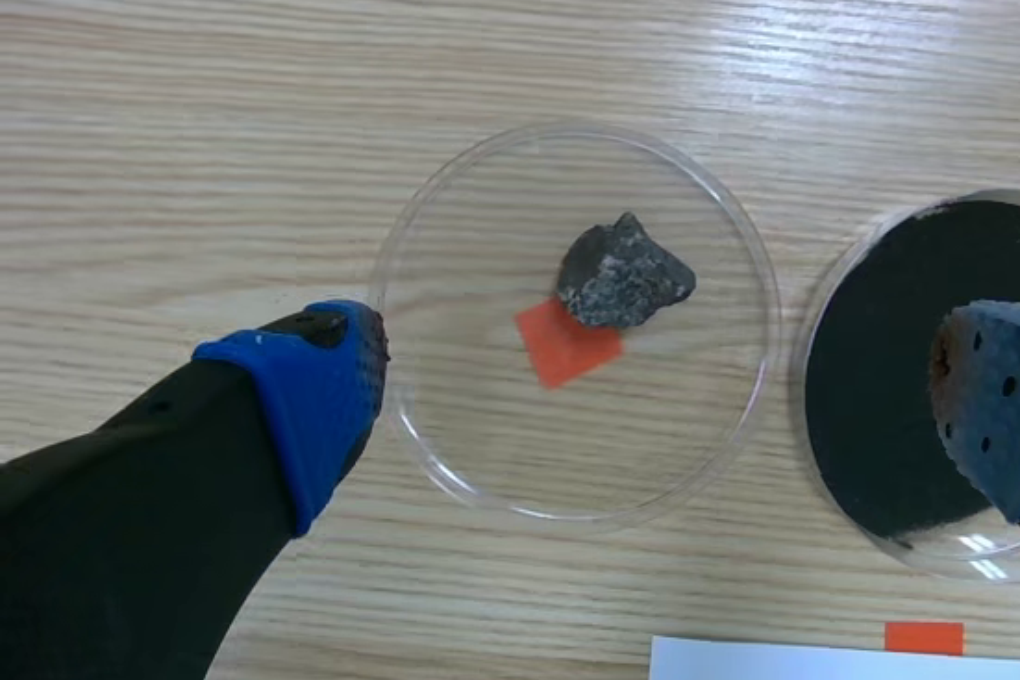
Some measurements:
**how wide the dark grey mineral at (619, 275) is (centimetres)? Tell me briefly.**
Best guess: 2.6 centimeters.

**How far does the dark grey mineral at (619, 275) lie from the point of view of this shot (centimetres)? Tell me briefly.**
16.8 centimeters from the camera.

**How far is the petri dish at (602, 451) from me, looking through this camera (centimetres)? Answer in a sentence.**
I'd say 17.8 centimeters.

